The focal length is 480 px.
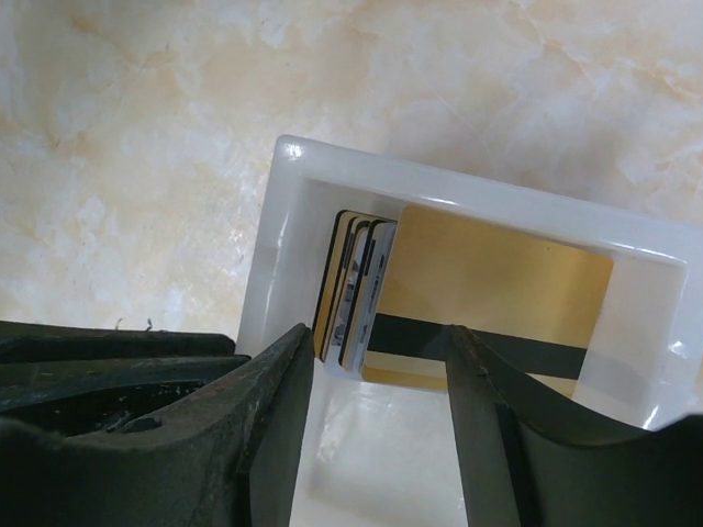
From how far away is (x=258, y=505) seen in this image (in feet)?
0.287

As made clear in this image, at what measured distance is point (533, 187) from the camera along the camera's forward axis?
0.615ft

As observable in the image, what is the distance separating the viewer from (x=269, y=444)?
0.095 meters

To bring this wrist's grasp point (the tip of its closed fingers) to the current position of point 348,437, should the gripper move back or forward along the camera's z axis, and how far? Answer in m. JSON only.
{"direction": "forward", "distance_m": 0.070}

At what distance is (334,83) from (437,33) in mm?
49

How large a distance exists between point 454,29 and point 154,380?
0.561 feet

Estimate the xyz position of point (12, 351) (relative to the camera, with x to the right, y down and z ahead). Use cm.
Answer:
(-7.6, 2.0, 11.3)

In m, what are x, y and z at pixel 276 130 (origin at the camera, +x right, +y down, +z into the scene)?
(-0.033, -0.060, 0.219)

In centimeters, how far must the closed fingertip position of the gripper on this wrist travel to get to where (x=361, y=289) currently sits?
1.5

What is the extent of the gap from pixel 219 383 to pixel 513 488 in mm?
60

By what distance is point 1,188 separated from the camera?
0.267 meters

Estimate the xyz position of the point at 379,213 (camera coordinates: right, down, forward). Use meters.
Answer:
(0.009, -0.016, 0.154)

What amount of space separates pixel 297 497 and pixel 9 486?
8.48 inches

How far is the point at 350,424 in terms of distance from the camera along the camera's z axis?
0.218 meters

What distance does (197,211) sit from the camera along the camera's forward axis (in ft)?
0.768

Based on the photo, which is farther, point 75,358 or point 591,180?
point 591,180

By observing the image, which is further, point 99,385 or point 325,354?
point 325,354

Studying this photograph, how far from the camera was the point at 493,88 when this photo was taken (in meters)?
0.190

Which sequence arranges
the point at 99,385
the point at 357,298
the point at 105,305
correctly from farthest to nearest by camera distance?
the point at 105,305 > the point at 357,298 > the point at 99,385

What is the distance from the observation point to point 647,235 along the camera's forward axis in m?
0.111

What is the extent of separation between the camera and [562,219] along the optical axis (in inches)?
4.58

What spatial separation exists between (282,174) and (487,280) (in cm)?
7.3

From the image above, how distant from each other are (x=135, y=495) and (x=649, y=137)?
19.8 centimetres

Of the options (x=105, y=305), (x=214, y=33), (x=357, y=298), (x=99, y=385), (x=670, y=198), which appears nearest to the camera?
(x=99, y=385)

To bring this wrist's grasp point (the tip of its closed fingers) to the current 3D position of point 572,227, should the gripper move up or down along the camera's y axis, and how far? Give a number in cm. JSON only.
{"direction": "up", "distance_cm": 3.0}

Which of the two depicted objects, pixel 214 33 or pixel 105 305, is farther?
pixel 105 305

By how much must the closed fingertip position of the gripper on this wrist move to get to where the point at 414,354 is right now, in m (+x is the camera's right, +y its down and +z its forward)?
(0.012, 0.009, 0.008)
